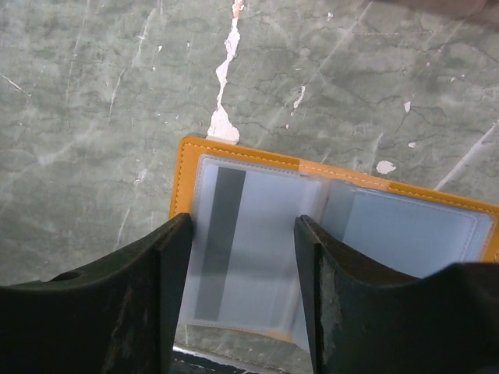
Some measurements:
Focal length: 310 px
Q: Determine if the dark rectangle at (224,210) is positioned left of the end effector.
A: yes
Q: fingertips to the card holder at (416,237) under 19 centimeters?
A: yes
